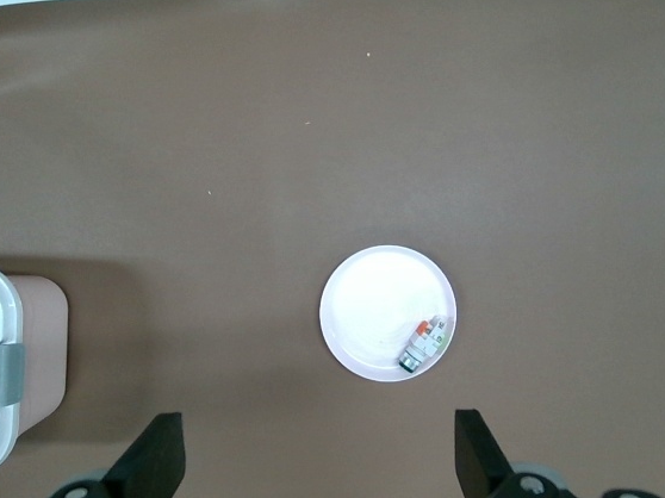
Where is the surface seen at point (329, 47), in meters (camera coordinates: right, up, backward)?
(-0.004, 0.284, -0.648)

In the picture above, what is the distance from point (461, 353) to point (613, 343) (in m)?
0.213

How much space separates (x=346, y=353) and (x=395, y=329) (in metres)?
0.075

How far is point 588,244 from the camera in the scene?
628 millimetres

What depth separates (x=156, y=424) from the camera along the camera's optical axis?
0.142 meters

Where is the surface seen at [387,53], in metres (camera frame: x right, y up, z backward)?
(0.078, 0.275, -0.645)

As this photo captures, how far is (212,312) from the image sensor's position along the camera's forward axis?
648mm

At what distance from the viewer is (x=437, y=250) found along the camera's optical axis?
0.637 meters

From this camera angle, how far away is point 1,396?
0.496 metres

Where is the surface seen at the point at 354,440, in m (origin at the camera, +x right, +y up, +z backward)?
(0.031, -0.266, -0.636)

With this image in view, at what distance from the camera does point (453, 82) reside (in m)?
0.640

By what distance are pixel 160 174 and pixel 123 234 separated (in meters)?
0.098

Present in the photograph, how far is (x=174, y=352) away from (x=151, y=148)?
0.943 feet

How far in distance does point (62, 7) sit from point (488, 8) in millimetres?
602

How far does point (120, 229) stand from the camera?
0.655 metres

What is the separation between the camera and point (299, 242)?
2.117ft

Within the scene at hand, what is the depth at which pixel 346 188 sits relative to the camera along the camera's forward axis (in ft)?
2.112

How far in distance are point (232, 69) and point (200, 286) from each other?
12.11 inches
